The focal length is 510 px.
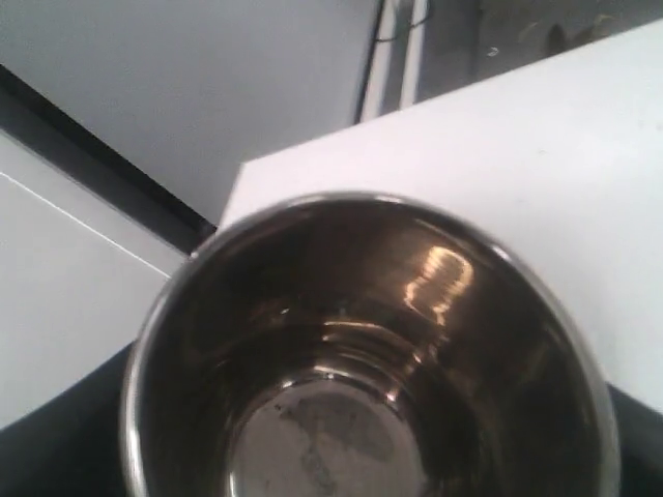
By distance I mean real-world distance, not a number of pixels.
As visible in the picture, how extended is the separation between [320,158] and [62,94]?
49.4cm

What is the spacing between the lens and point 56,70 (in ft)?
2.54

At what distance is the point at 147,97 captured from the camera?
0.83 m

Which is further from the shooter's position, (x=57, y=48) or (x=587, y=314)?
(x=57, y=48)

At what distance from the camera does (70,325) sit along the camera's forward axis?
2.890 feet

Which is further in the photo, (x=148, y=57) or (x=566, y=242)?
(x=148, y=57)

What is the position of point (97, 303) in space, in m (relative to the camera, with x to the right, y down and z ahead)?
(-0.420, 0.142, 0.930)

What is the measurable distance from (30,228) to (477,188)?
2.464 ft

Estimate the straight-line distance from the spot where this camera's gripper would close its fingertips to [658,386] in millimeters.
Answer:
234

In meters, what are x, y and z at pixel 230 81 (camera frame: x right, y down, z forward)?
(-0.181, -0.264, 0.934)

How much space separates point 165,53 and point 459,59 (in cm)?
54.6

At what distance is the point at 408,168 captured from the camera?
1.604 feet

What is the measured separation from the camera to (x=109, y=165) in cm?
96.5

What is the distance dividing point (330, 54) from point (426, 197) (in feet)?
2.46

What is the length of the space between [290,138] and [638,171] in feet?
2.50

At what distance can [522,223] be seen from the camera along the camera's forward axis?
0.38 metres

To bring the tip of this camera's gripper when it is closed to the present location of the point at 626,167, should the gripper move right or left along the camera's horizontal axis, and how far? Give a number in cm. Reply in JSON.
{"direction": "right", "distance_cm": 20.6}

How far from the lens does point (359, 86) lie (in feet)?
3.83

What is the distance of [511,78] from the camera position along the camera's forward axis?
19.36 inches

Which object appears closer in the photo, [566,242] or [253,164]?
[566,242]

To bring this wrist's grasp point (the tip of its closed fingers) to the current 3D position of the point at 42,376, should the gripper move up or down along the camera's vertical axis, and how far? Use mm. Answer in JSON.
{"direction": "down", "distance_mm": 210}

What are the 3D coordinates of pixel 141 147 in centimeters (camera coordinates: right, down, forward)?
(-32.7, -13.6, 88.9)

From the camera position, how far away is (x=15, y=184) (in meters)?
0.85

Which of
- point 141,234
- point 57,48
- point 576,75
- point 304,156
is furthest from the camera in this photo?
point 141,234

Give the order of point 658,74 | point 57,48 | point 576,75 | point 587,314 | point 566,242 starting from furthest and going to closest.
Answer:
point 57,48 > point 576,75 > point 658,74 > point 566,242 > point 587,314

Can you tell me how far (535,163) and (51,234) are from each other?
79.7cm

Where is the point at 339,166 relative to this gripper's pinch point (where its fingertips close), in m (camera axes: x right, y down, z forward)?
(0.009, -0.097, 0.438)
